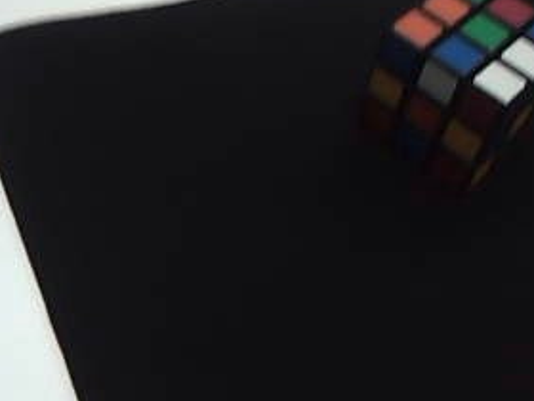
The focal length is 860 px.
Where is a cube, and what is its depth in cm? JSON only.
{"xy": [470, 60], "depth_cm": 33.0}
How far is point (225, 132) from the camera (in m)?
0.369
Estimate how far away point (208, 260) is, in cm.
32.9
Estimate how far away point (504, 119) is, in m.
0.329
